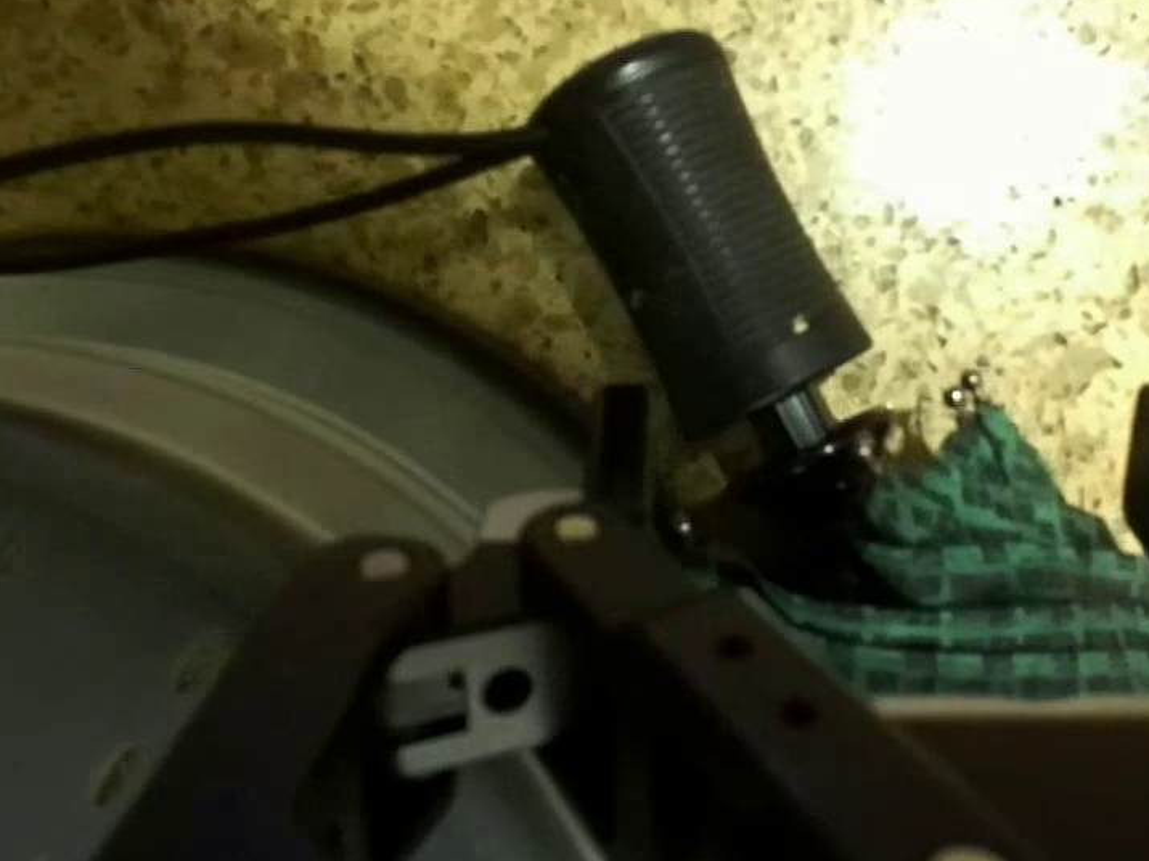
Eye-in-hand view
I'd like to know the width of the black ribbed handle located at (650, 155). 2.8 centimeters
